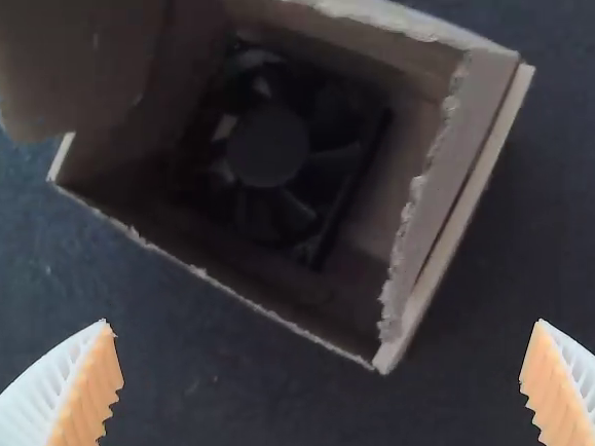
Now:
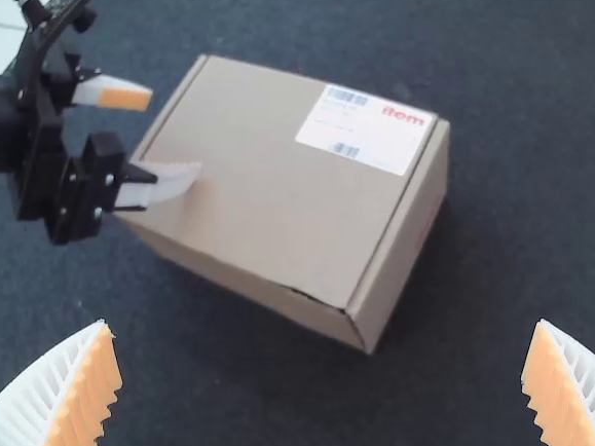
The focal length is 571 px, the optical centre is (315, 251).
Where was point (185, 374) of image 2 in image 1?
[175, 365]
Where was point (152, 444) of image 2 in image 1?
[143, 445]
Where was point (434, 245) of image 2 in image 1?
[488, 210]
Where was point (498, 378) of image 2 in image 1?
hidden
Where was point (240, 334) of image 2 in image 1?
[240, 318]
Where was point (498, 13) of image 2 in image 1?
out of view
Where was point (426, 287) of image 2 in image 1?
[477, 267]
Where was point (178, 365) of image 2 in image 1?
[166, 353]
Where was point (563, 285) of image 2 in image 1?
out of view
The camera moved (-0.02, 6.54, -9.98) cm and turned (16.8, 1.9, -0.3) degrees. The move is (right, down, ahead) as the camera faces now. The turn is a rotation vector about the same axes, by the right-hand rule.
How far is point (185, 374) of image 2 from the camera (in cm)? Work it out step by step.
Match in image 1: (175, 365)
Lens distortion: too large to triangulate
Estimated depth ≈ 37.2 cm
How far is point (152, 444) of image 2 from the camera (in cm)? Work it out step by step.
Match in image 1: (143, 445)
Lens distortion: too large to triangulate
Estimated depth ≈ 35.6 cm
